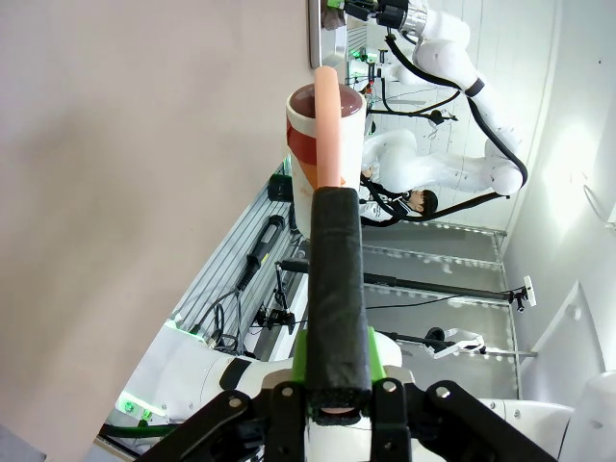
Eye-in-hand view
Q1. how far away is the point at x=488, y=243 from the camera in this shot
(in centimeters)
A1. Roughly 411.6 centimeters from the viewpoint.

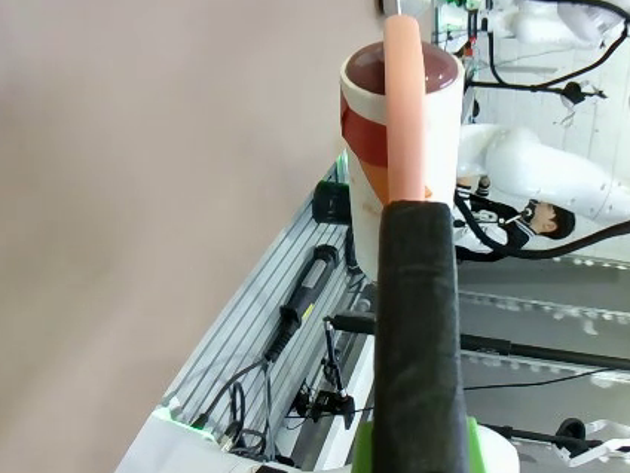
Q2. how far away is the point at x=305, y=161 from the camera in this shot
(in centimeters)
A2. Roughly 55.8 centimeters from the viewpoint.

